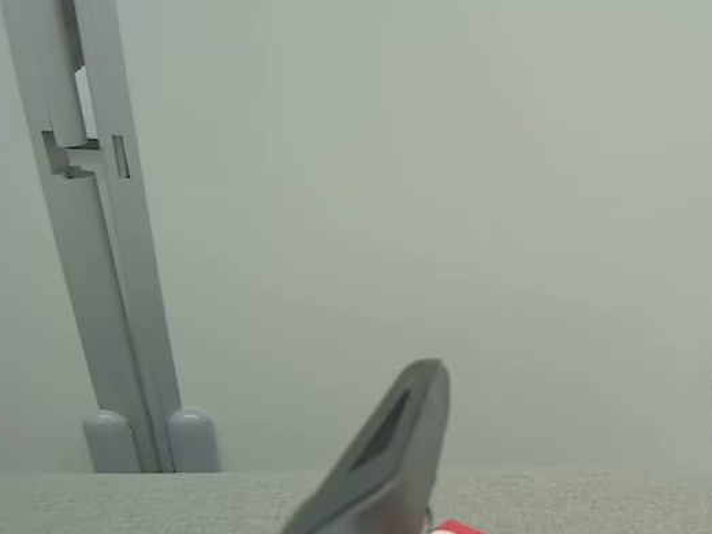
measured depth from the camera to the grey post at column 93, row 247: 25.8 in.
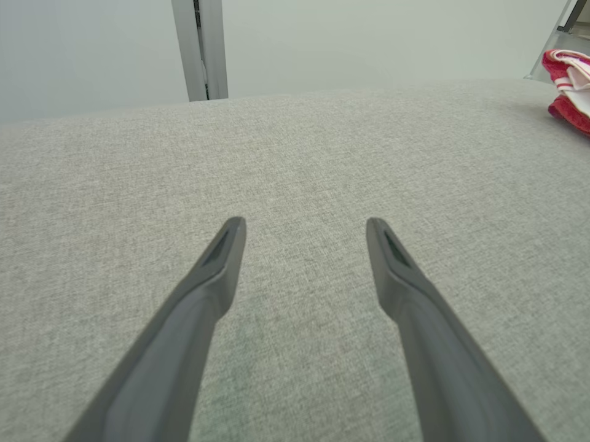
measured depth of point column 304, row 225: 6.4 in.
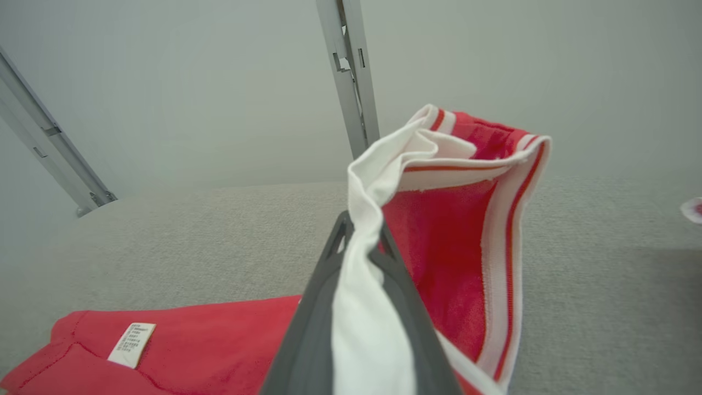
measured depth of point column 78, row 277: 13.7 in.
